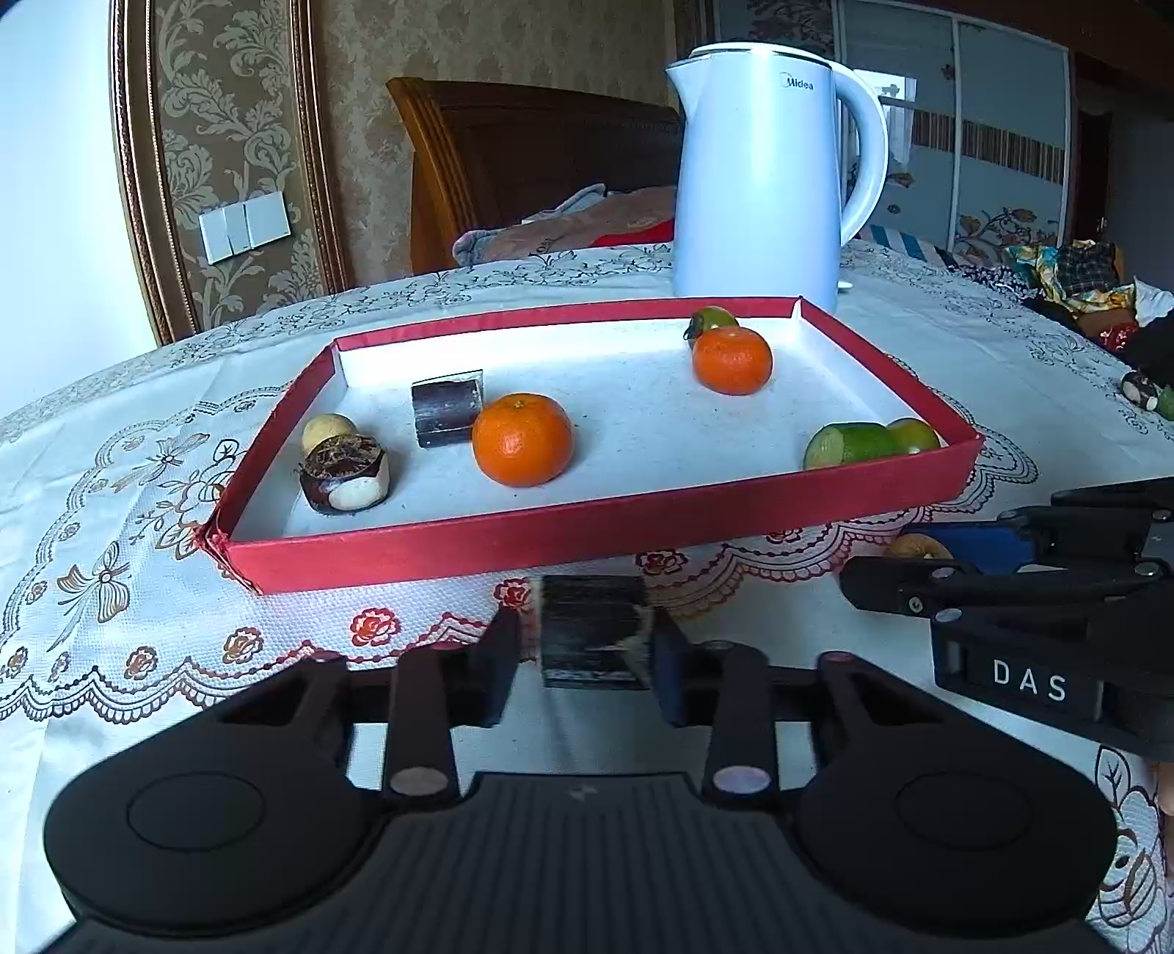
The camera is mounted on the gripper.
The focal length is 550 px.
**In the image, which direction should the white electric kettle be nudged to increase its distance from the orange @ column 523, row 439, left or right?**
right

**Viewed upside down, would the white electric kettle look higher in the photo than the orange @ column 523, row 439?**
no

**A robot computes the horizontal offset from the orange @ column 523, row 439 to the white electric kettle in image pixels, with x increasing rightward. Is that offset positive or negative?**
positive

